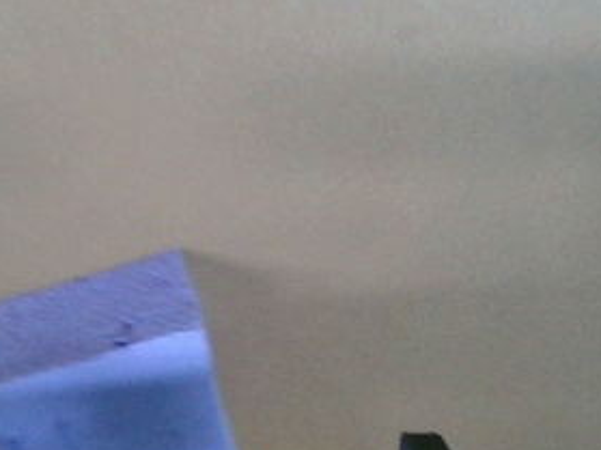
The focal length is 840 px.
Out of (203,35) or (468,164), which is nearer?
(203,35)

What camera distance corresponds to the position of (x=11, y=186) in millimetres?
227

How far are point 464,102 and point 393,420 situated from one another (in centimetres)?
10.2

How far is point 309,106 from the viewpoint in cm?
24.1

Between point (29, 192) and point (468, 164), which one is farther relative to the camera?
point (468, 164)

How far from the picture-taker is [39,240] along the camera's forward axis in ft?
0.765

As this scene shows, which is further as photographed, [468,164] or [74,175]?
[468,164]

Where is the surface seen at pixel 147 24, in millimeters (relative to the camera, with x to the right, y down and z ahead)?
(-42, -55, 225)

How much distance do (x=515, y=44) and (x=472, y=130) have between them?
2.8 cm

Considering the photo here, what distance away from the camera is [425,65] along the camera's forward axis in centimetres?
24.6

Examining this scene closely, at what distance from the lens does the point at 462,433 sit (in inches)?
11.05

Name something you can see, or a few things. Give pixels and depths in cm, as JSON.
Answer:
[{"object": "tilted purple block", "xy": [98, 436], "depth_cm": 17.4}]

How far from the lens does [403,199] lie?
255 mm

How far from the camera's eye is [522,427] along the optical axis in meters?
0.286

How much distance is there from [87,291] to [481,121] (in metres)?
0.126

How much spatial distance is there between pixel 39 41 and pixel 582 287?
0.601 feet

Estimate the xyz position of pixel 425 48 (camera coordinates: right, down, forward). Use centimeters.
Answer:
(3.6, -5.2, 24.5)

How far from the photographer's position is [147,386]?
0.175 metres
